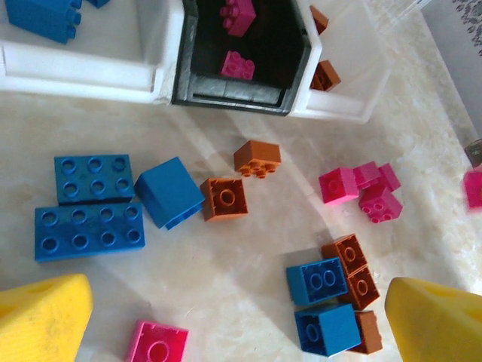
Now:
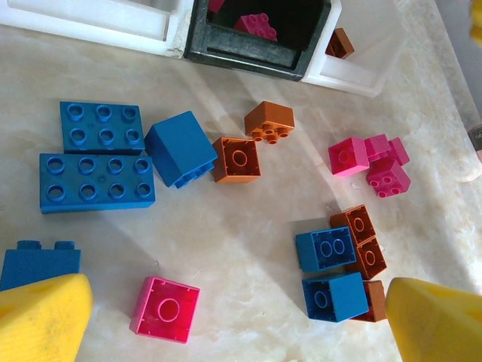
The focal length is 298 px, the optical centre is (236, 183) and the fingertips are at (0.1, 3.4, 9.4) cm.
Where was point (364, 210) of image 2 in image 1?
[354, 239]
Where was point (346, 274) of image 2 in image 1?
[337, 305]
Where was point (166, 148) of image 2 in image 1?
[154, 195]
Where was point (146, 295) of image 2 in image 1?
[136, 339]
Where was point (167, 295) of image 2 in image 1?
[156, 338]
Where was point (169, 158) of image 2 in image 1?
[157, 204]
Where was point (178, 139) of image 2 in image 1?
[165, 186]
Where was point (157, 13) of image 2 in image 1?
[144, 67]
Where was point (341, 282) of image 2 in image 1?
[331, 315]
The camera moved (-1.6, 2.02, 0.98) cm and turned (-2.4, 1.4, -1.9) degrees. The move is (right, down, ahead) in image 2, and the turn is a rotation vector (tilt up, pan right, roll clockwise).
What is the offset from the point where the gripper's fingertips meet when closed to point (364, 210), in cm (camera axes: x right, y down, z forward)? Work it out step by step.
In image 1: (354, 239)
Lens distortion: small
Corrected for the turn = (354, 239) rotated by (2.4, -1.4, 1.9) degrees = (343, 229)
Shift in x = 343 − 364 = -21 px
Pixels from centre = 343 − 236 = 107 px
Depth = (focal length × move right − pixels from centre × move ahead) / shift = (298 × (-1.6) − 107 × 0.98) / (-21) = (-476.8 − 104.86) / (-21) = -581.66 / (-21) = 27.7 cm
Right of the camera = (x − centre x) × depth / focal length = (364 − 236) × 27.7 / 298 = 11.9 cm
Down from the camera = (y − centre y) × depth / focal length = (210 − 183) × 27.7 / 298 = 2.5 cm
From the fingertips = (right, down, depth) − fingertips = (11.9, 2.5, 27.7) − (0.1, 3.4, 9.4) = (11.8, -0.9, 18.3) cm
Between the fingers? no
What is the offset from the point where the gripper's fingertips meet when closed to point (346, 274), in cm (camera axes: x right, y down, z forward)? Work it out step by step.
In image 1: (337, 305)
Lens distortion: small
Corrected for the turn = (337, 305) rotated by (2.4, -1.4, 1.9) degrees = (324, 293)
Shift in x = 324 − 346 = -22 px
Pixels from centre = 324 − 236 = 88 px
Depth = (focal length × move right − pixels from centre × move ahead) / shift = (298 × (-1.6) − 88 × 0.98) / (-22) = (-476.8 − 86.24) / (-22) = -563.04 / (-22) = 25.6 cm
Right of the camera ≈ 9.6 cm
Down from the camera ≈ 7.9 cm
From the fingertips = (right, down, depth) − fingertips = (9.6, 7.9, 25.6) − (0.1, 3.4, 9.4) = (9.5, 4.5, 16.2) cm
Between the fingers? no
